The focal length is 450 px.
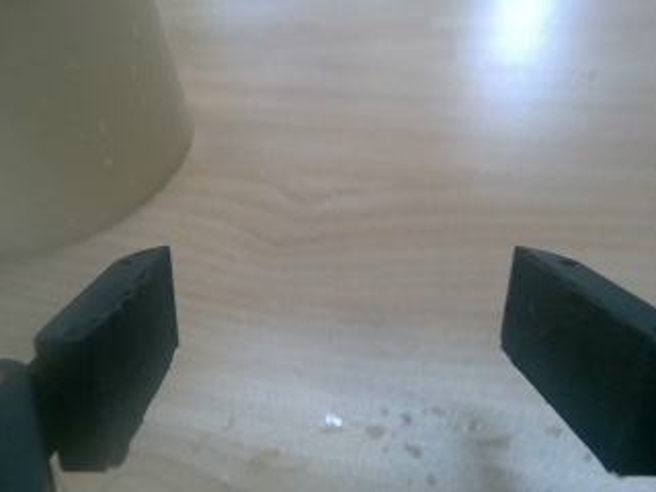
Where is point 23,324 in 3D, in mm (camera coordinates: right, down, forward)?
(-119, 31, 166)

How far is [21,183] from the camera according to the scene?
0.163m

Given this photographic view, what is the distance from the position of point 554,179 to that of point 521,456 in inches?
4.23

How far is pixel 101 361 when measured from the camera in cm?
6.4

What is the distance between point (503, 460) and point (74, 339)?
0.109m

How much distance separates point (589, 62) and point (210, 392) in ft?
0.755

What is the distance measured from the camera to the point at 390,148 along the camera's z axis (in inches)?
8.01

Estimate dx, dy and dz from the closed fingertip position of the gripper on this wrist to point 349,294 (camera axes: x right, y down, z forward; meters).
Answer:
(0.005, 0.010, 0.044)

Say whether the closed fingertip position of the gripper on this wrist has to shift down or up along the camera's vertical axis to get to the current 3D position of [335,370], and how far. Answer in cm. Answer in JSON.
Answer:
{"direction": "down", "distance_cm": 3.2}

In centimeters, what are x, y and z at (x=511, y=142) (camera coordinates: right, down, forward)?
(7.8, -4.4, 19.6)

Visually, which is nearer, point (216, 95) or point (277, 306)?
point (277, 306)

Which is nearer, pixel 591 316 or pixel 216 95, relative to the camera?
pixel 591 316

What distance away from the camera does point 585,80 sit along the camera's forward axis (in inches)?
8.49

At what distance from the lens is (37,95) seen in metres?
0.149

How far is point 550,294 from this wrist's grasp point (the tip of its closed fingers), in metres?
0.049

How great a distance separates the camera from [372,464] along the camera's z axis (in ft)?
0.399

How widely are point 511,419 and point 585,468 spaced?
19mm

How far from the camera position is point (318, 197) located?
189 mm

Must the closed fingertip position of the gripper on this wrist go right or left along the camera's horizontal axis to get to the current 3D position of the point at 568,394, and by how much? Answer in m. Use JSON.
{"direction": "right", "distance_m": 0.040}

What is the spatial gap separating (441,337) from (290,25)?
24.5 centimetres

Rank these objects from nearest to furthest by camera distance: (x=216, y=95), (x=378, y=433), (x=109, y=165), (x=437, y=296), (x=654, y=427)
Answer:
(x=654, y=427), (x=378, y=433), (x=437, y=296), (x=109, y=165), (x=216, y=95)

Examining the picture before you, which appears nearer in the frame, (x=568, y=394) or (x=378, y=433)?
(x=568, y=394)

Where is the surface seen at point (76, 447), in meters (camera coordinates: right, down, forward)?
(-0.038, 0.030, 0.064)

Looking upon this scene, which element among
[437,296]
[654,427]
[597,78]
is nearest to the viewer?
[654,427]

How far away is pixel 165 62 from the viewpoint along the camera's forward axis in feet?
0.651

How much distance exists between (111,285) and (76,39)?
0.122m

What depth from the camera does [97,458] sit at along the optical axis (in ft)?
0.215
